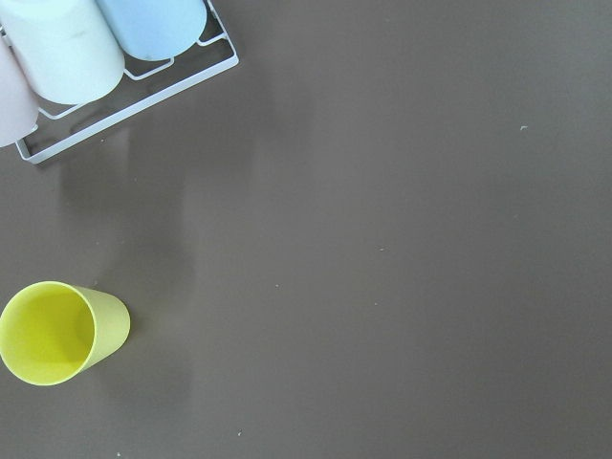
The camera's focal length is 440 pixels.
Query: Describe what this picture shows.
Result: A yellow cup lies on its side on a dark surface, with a white rack holding pastel cups in the upper-left corner.
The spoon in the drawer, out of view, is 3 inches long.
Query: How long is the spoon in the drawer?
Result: 3 inches
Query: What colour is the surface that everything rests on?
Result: Dark grey-brown
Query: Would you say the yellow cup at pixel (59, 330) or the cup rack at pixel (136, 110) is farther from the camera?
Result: The cup rack
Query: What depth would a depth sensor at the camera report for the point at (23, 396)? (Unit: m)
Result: 0.405 meters
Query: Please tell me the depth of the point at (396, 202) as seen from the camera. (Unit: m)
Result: 0.408 meters
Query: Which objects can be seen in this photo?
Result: Cups and a white rack
